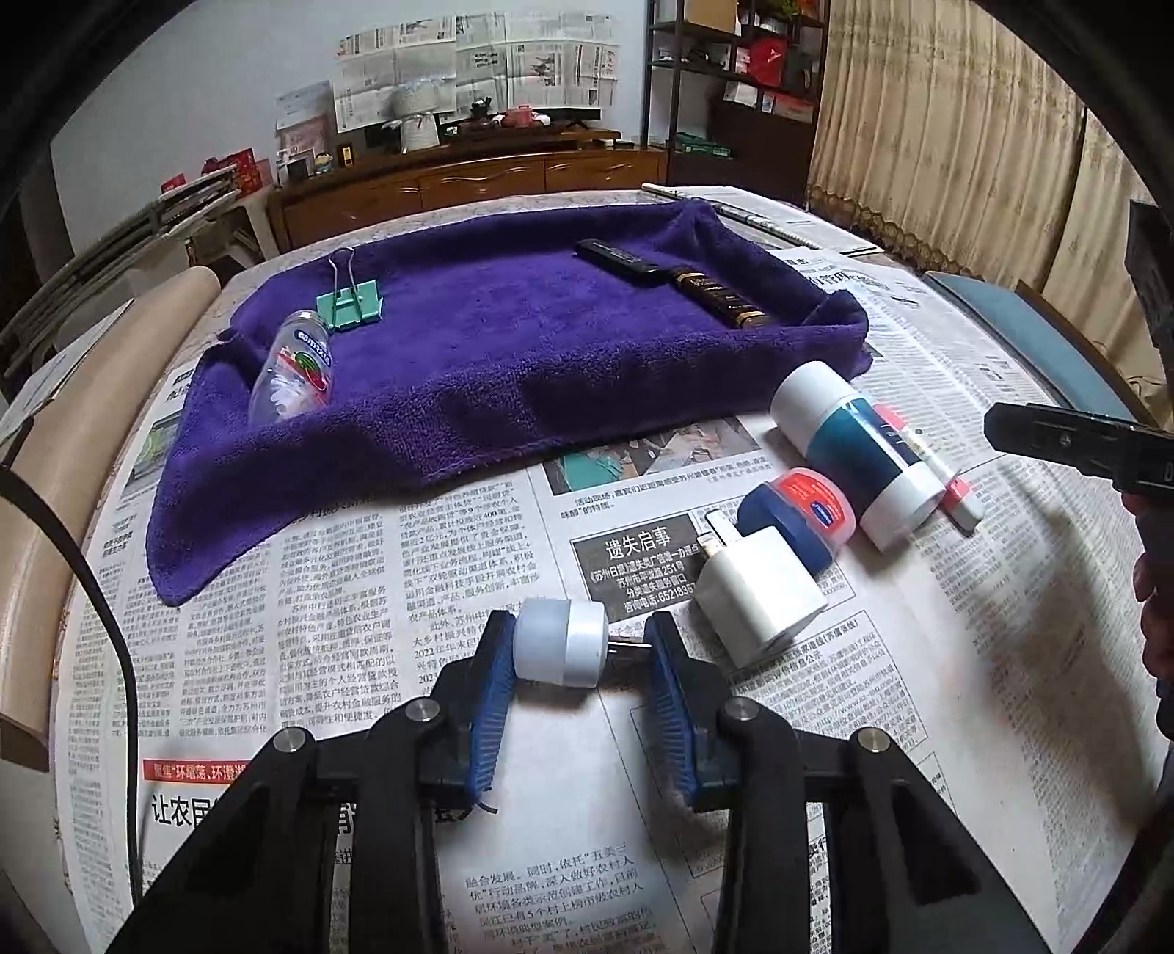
With only rightward moves allowed in the camera's view, which of the white-and-teal lotion bottle located at (x=854, y=455) or the green binder clip should be moved to close the gap between them?
the green binder clip
Placing a thin print of this photo face up on a lightbox and looking down, which side would the blue Vaseline jar appear on: right or left?
right
If a divider is placed between the white charger cube located at (x=761, y=594) and the green binder clip, on which side of it in the image does the green binder clip end up, left or right?
left
Does the green binder clip fail to be nearer the camera than the white charger cube located at (x=761, y=594)?
yes
Which has less clearance from the photo's top edge, the green binder clip or the white-and-teal lotion bottle located at (x=854, y=455)?
the green binder clip
Sliding a ruler held flat across the picture from its top edge downward, which of the white charger cube located at (x=761, y=594) or the green binder clip does the ruler reach first?
the green binder clip
